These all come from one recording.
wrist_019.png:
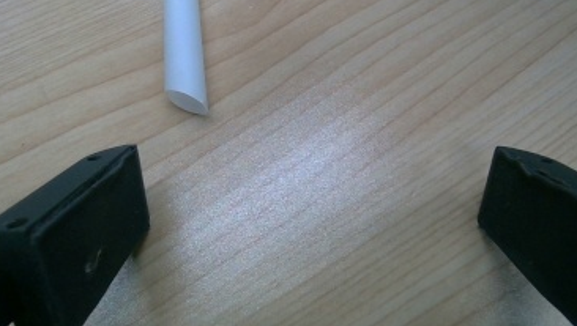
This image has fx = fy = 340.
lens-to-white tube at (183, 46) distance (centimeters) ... 10.8
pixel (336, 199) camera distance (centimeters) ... 9.9
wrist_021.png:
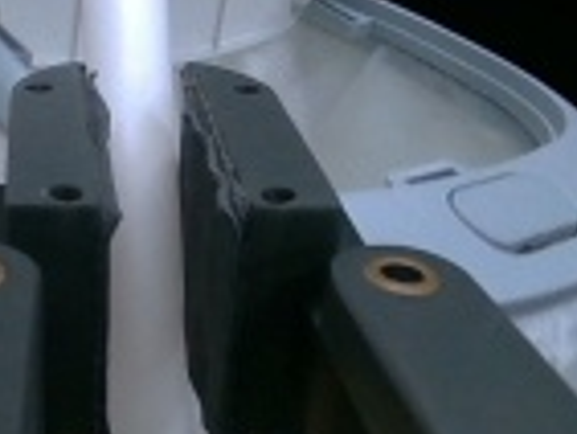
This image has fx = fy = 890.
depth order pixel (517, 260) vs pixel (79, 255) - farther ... pixel (517, 260)
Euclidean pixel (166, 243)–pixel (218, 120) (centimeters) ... 1.6
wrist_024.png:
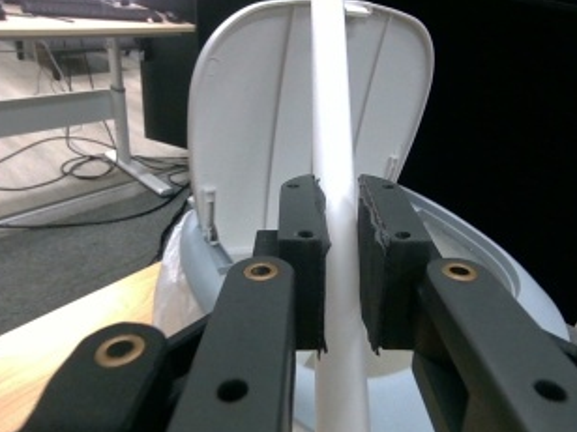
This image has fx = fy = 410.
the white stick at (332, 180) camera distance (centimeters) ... 11.6
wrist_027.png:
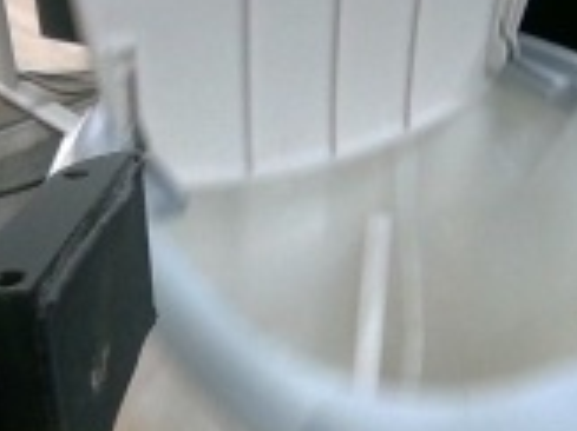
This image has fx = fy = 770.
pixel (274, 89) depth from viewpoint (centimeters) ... 23.9
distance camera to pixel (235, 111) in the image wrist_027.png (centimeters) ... 23.5
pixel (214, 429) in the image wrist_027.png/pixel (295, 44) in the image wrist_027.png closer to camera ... pixel (214, 429) in the image wrist_027.png
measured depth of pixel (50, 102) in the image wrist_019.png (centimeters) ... 11.1
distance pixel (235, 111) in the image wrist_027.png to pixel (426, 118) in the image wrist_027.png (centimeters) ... 8.1
